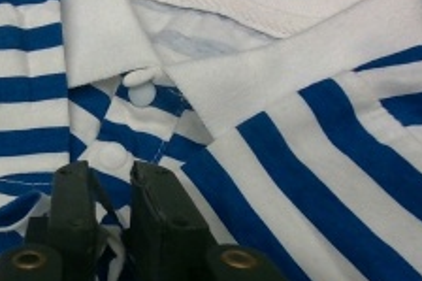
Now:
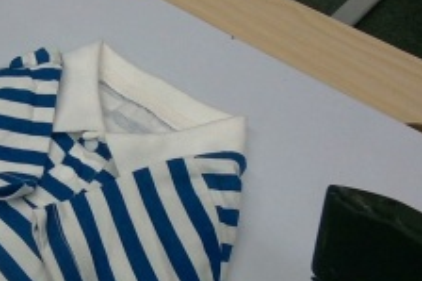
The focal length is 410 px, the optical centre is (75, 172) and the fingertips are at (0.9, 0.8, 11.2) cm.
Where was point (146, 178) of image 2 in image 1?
[265, 132]
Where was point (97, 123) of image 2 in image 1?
[144, 55]
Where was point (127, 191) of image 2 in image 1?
[236, 165]
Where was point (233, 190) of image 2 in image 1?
out of view
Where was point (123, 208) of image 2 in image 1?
[238, 200]
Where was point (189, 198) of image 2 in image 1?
[368, 154]
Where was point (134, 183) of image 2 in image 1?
[246, 147]
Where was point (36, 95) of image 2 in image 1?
[26, 30]
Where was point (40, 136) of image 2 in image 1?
[49, 100]
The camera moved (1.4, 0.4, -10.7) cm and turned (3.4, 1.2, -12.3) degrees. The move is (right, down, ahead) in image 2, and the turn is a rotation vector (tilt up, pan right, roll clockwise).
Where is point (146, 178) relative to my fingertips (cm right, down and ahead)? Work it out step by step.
Same point in image 1: (265, 132)
Lens distortion: small
Without the rotation = (265, 132) rotated by (-3.4, -1.2, 12.3) degrees = (256, 197)
Disparity in x = 256 - 146 = 110 px
Pixels from centre = 256 - 75 = 181 px
Depth = (focal length * move right - pixels from centre * move ahead) / disparity = (410 * 1.4 - 181 * (-10.7)) / 110 = (574 - (-1936.7)) / 110 = 2510.7 / 110 = 22.8 cm
Right of the camera = (x - centre x) * depth / focal length = (146 - 75) * 22.8 / 410 = 3.9 cm
Down from the camera = (y - centre y) * depth / focal length = (178 - 172) * 22.8 / 410 = 0.3 cm
From the fingertips = (right, down, depth) - fingertips = (3.9, 0.3, 22.8) - (0.9, 0.8, 11.2) = (3.0, -0.5, 11.6) cm
Between the fingers? no
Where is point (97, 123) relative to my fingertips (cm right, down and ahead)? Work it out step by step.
Same point in image 1: (144, 55)
Lens distortion: small
Without the rotation = (144, 55) rotated by (-3.4, -1.2, 12.3) degrees = (155, 97)
Disparity in x = 155 - 97 = 58 px
Pixels from centre = 155 - 75 = 80 px
Depth = (focal length * move right - pixels from centre * move ahead) / disparity = (410 * 1.4 - 80 * (-10.7)) / 58 = (574 - (-856)) / 58 = 1430 / 58 = 24.7 cm
Right of the camera = (x - centre x) * depth / focal length = (97 - 75) * 24.7 / 410 = 1.3 cm
Down from the camera = (y - centre y) * depth / focal length = (123 - 172) * 24.7 / 410 = -3.0 cm
From the fingertips = (right, down, depth) - fingertips = (1.3, -3.0, 24.7) - (0.9, 0.8, 11.2) = (0.4, -3.8, 13.5) cm
Between the fingers? no
